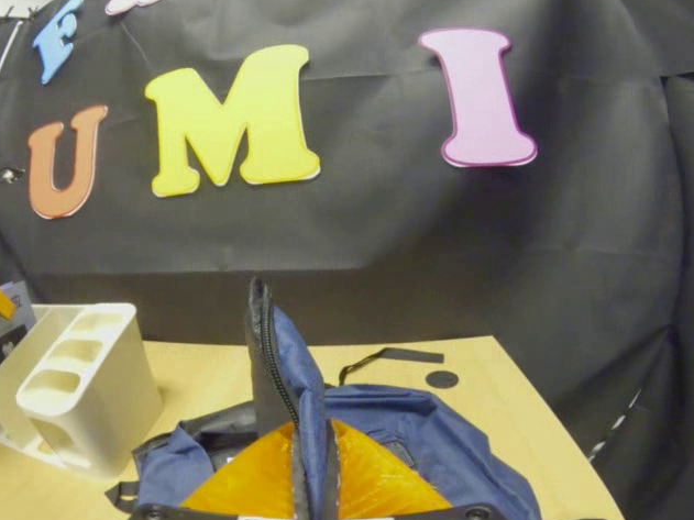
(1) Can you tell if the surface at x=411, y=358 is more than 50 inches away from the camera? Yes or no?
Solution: No
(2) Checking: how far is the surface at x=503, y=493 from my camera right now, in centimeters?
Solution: 25.1
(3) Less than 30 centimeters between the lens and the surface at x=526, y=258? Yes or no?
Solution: No
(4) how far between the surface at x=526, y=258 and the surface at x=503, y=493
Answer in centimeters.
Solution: 47.0
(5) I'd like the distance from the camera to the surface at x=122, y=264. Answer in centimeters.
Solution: 70.3
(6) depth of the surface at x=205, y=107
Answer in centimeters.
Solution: 62.8
